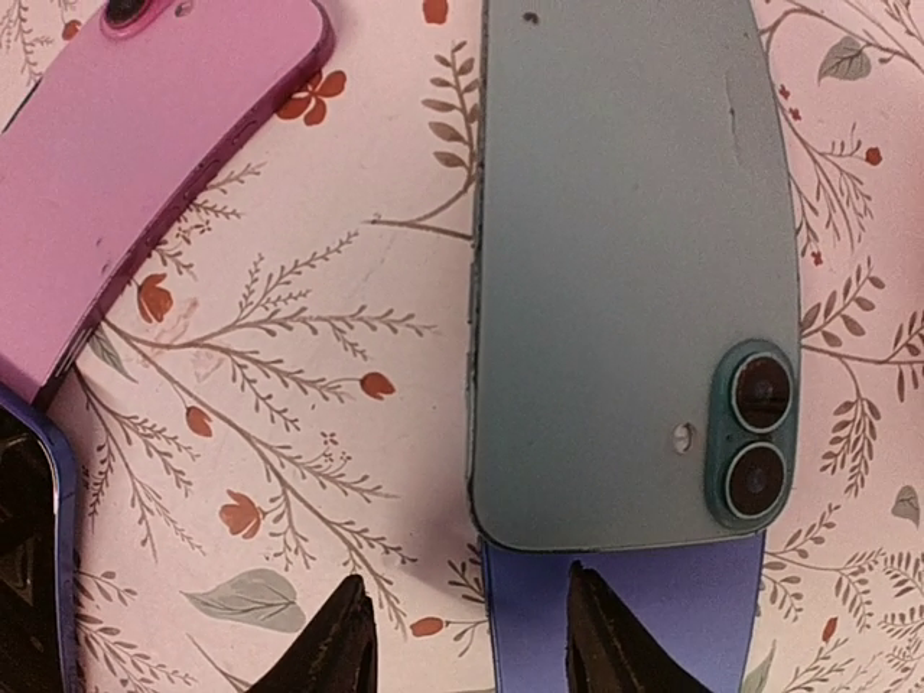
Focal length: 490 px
To reach the blue phone at (x=700, y=609), the hand has to go right.
To face the teal phone at (x=624, y=260) head-on, the hand should translate 3.0 centimeters right and 6.3 centimeters up.
To be level with the teal phone at (x=624, y=260), the gripper must still advance 2.6 centimeters.
The estimated depth of the blue phone at (x=700, y=609) from the camera is 10.4 centimeters.
